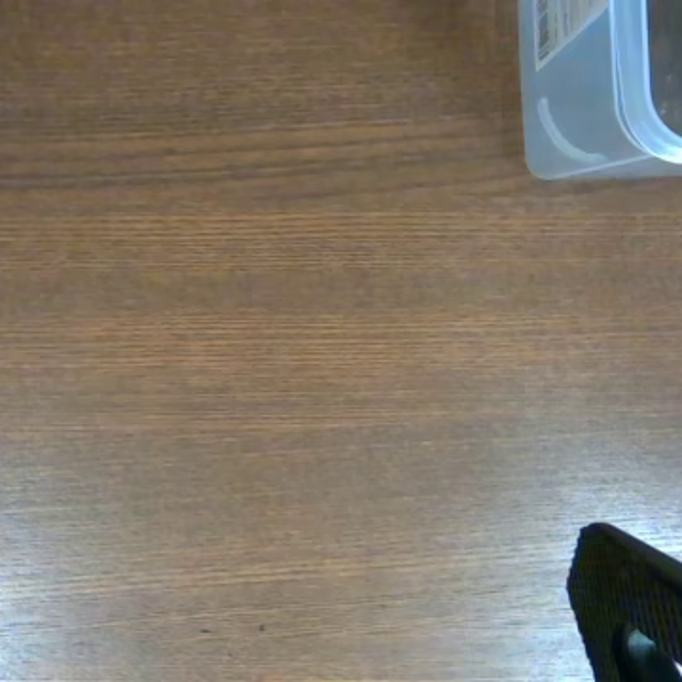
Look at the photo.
- Figure out whether the container at (x=681, y=86) lies left or right of the hand.
= right
- Depth reading at the container at (x=681, y=86)? [m]
= 0.270
- As viewed from the wrist camera, by how much is the container at (x=681, y=86) above or below the gripper's line? [m]
= 0.056 up
